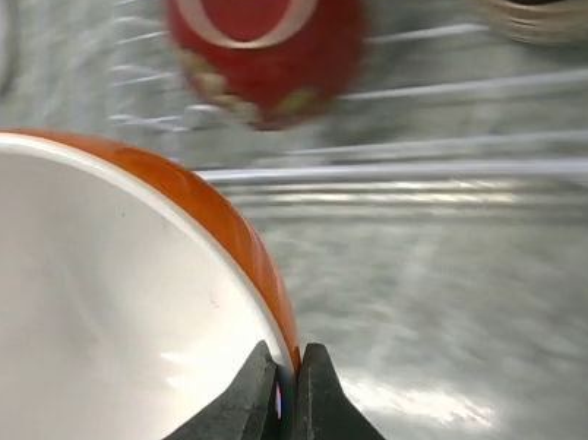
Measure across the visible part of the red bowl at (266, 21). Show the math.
True size ≈ 9.8 cm
Edge pixels: (171, 33), (364, 33)
Apparent size = 364 − 171 = 193 px
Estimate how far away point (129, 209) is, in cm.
15.7
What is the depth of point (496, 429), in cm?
32.2
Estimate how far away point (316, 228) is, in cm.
37.6
